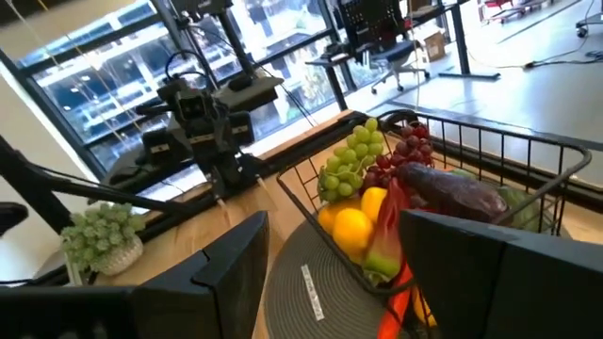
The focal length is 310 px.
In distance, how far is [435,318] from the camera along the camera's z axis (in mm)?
84

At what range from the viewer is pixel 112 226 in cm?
58.9

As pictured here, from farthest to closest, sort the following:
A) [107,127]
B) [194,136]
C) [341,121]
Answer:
[107,127], [341,121], [194,136]

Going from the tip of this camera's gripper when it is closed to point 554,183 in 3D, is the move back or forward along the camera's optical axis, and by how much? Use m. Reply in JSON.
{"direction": "forward", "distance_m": 0.128}

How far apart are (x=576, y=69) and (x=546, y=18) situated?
1.673 metres

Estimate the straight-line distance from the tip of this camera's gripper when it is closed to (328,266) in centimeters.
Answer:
34.1

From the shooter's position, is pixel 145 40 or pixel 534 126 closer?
pixel 534 126

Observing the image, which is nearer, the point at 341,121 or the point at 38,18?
the point at 341,121

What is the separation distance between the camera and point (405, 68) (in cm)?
362.0

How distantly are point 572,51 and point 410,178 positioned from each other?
11.189 feet

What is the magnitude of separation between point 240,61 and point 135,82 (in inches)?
94.07

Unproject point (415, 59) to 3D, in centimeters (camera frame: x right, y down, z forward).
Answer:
(129.4, -133.7, 367.0)

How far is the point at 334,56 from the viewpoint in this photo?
8.023 ft

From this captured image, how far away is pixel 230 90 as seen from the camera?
1223 millimetres

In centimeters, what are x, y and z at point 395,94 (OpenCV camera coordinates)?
(102.2, -88.8, 356.3)

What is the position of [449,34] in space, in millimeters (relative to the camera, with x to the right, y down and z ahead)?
(1721, -1651, 3675)

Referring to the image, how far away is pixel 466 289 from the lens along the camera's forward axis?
0.069m

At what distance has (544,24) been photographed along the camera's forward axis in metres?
3.557

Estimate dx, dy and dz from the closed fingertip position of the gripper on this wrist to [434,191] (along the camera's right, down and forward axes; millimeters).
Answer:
(111, 1, 183)

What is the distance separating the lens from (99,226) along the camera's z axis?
1.904ft

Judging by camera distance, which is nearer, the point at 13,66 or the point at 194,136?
the point at 194,136

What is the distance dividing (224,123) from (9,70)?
3.332 meters

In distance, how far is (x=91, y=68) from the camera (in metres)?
2.935

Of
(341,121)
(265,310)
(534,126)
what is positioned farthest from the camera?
(534,126)

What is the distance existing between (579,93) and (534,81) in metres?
0.449

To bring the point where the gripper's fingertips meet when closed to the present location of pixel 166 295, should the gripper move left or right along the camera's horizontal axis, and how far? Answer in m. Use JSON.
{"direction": "left", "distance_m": 0.030}

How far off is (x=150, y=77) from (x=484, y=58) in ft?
11.843
